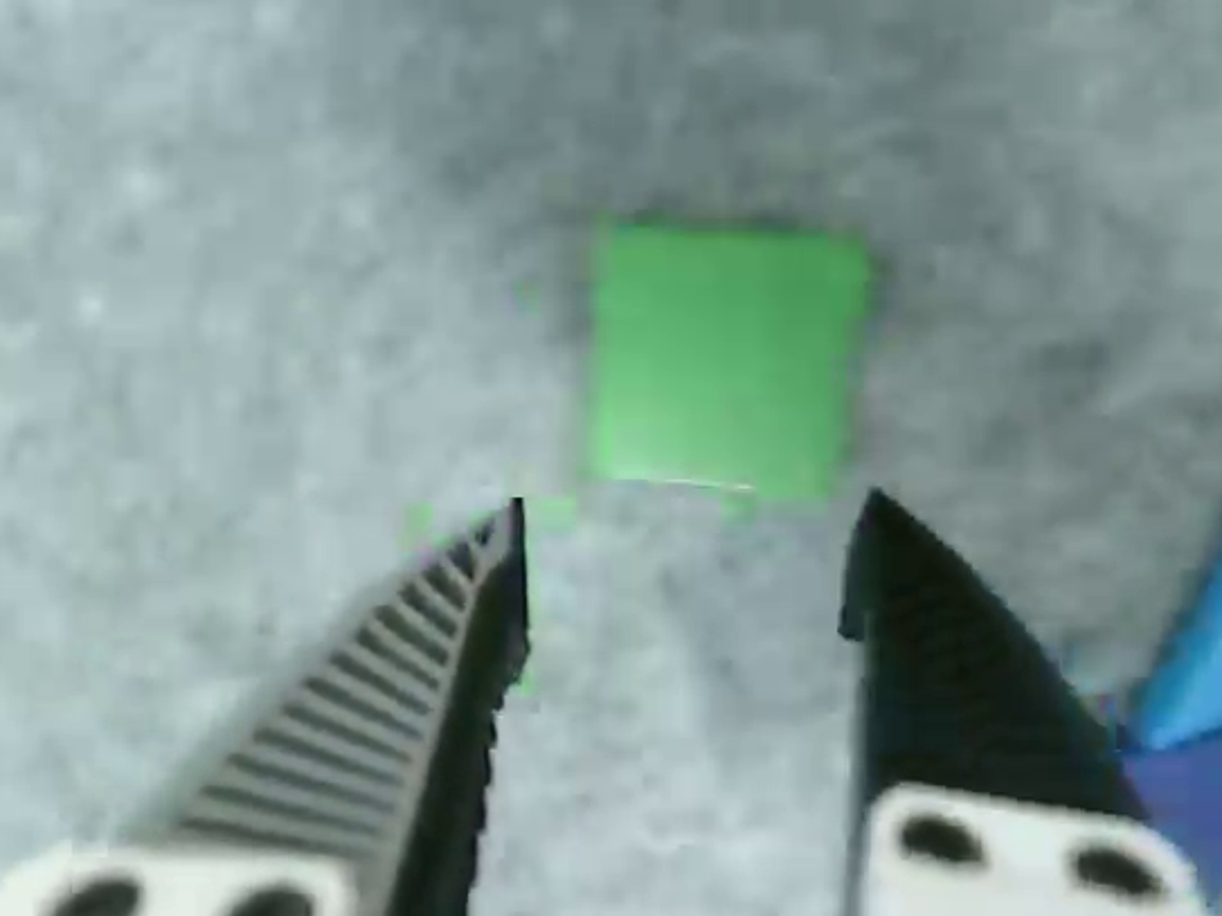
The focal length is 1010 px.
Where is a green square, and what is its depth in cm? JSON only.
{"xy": [728, 356], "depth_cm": 13.9}
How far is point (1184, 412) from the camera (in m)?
0.15
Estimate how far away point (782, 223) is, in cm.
14.1
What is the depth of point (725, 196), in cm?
14.1
